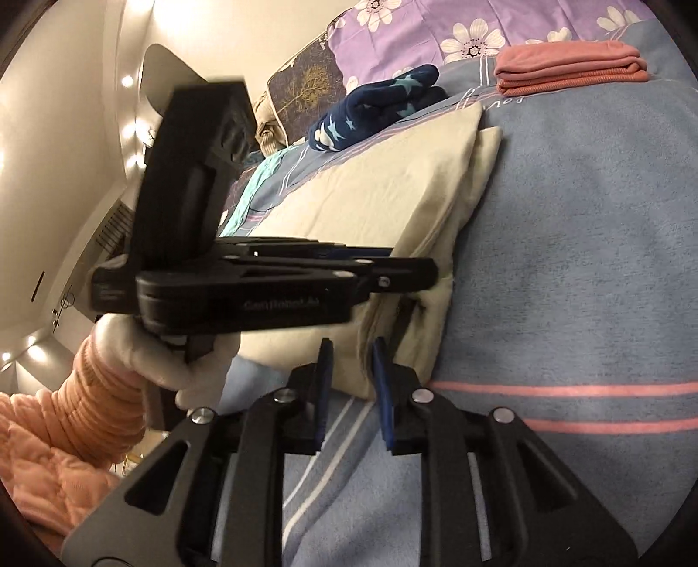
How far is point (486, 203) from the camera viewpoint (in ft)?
0.518

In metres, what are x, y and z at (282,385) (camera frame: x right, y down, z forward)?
(-0.050, 0.082, 0.187)

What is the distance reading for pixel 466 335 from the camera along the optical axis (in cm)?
12.1

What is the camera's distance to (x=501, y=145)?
180 mm

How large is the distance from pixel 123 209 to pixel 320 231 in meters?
5.633

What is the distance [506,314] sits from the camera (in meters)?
0.111

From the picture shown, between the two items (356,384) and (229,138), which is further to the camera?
(356,384)

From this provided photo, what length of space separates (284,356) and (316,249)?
84 mm

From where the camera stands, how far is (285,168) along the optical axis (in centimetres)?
81.3

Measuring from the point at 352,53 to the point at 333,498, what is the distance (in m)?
1.308

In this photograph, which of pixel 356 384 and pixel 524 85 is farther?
pixel 524 85

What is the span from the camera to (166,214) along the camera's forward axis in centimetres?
7.9

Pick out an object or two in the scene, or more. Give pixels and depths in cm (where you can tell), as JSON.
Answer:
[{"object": "peach sleeve", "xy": [100, 406]}, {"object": "cream cloth", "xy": [371, 196], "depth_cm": 26.6}]

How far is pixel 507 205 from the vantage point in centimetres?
14.4

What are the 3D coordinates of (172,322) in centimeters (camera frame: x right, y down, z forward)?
(-5.7, 1.5, 7.2)

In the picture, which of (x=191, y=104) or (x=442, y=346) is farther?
(x=442, y=346)

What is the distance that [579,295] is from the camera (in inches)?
3.40
